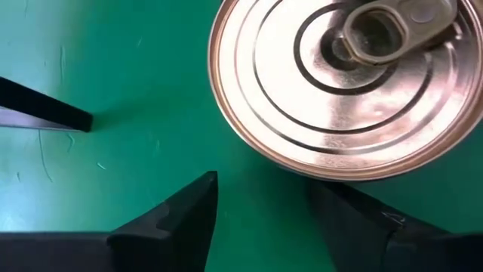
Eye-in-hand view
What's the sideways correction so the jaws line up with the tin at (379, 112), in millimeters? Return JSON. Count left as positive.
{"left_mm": -35}

